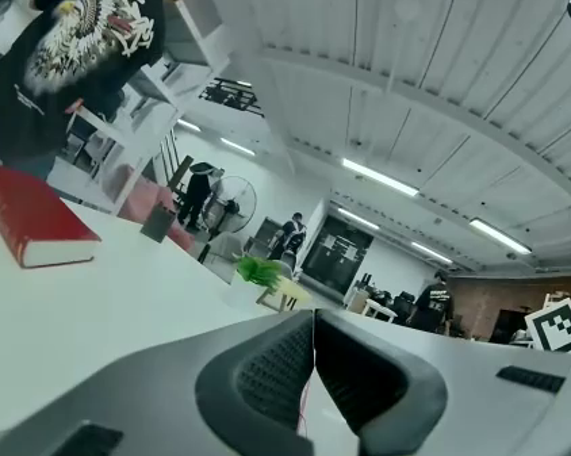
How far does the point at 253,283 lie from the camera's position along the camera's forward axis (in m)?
0.569

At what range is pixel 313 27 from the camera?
148.5 centimetres

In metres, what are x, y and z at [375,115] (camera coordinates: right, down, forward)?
(1.126, -1.433, 2.211)

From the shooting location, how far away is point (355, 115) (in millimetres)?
2423

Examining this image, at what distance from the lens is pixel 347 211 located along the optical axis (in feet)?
15.219

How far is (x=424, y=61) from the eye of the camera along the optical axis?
1202 mm

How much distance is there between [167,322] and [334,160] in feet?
12.596

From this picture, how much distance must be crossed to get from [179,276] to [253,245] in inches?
163.51

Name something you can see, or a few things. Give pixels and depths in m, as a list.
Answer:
- plant (257, 271): 0.584 m

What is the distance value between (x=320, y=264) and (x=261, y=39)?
173.38 inches

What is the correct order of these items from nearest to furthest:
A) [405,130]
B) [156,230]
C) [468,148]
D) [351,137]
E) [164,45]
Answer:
[156,230]
[164,45]
[468,148]
[405,130]
[351,137]

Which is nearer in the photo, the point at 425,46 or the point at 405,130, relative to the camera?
the point at 425,46

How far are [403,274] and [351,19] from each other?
4823mm

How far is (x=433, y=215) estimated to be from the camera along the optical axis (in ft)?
11.508

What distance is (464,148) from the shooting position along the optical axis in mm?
1749

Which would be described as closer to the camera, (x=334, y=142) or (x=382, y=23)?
(x=382, y=23)

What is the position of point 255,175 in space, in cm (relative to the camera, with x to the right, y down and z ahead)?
(-75.5, -127.2, 487.0)

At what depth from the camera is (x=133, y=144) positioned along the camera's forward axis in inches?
49.37
